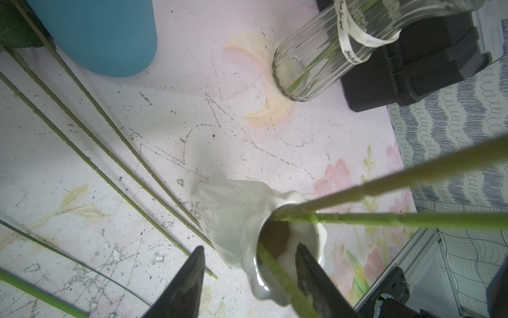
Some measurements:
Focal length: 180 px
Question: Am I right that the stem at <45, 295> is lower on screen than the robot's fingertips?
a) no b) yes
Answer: b

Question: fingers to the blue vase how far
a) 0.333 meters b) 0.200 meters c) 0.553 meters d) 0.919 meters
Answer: b

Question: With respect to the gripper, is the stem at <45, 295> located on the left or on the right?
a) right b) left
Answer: b

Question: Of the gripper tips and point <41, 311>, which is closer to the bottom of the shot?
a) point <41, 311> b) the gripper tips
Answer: a

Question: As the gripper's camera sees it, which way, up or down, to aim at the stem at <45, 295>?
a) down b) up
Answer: a

